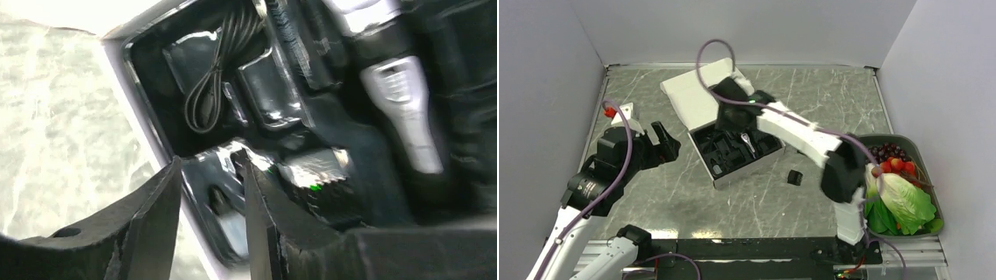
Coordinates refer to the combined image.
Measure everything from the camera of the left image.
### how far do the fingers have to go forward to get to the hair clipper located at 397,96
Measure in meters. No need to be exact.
0.06 meters.

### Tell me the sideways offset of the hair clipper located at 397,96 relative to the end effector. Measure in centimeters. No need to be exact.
Right by 11 centimeters.

